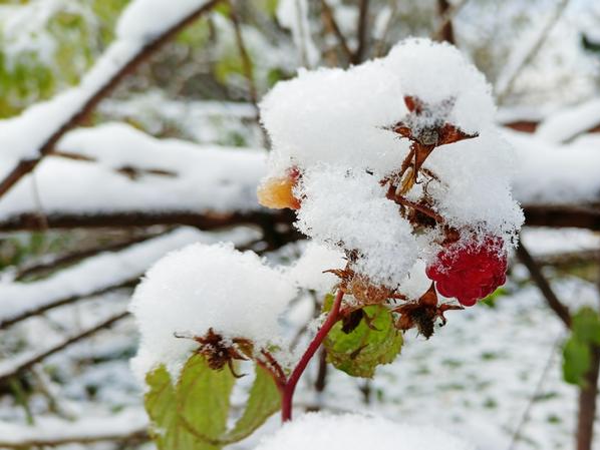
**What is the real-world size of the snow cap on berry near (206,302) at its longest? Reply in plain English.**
A ruler laid along the snow cap on berry near (206,302) would read about 36 mm.

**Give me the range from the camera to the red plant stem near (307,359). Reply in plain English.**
In this image, the depth of the red plant stem near (307,359) is roughly 200 mm.

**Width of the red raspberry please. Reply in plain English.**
The real width of the red raspberry is roughly 15 mm.

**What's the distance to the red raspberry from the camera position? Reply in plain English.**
The red raspberry has a depth from the camera of 192 mm.

